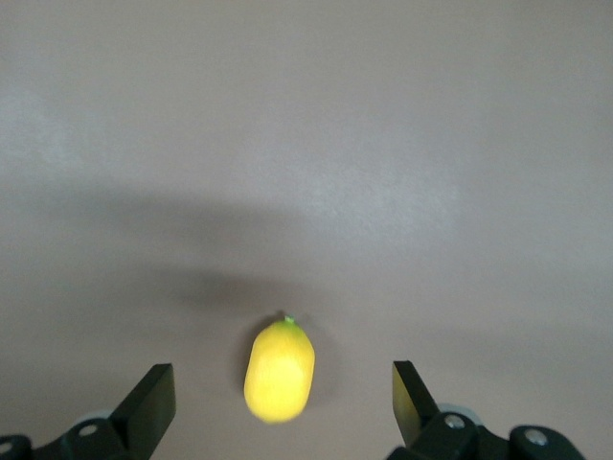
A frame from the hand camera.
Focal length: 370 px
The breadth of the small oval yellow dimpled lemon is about 5 centimetres.
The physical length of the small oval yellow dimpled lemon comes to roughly 9 centimetres.
